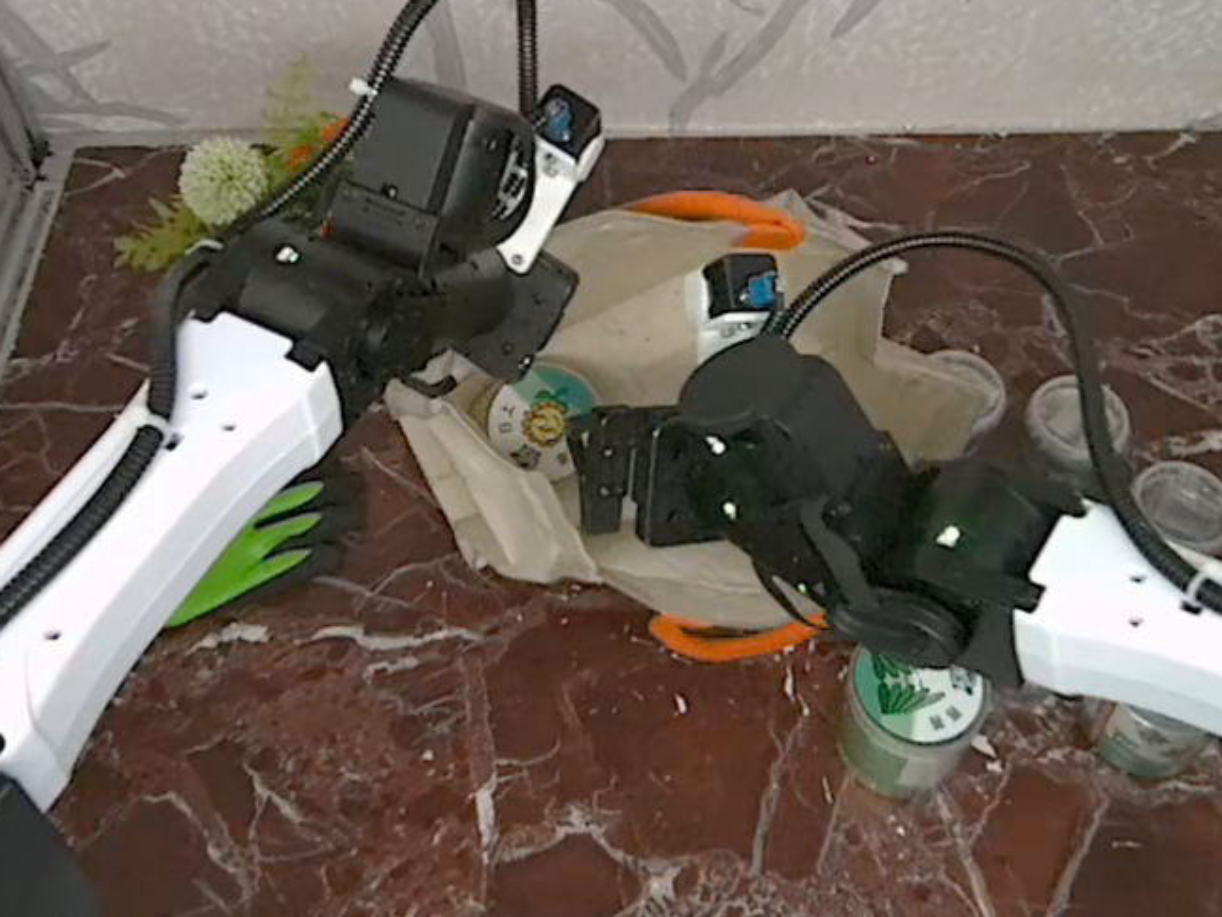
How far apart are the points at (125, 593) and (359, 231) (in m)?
0.194
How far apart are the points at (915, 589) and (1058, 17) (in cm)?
76.5
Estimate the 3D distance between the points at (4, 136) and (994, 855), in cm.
98.1
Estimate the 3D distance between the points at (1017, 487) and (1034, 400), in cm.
43.7
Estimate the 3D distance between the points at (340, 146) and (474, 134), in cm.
6.0
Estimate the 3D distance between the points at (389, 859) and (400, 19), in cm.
53.0
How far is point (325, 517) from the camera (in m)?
0.974
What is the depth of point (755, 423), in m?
0.572
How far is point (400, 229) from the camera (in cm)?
60.0
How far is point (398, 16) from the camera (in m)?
0.616
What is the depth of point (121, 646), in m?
0.476
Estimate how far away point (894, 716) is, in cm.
81.6
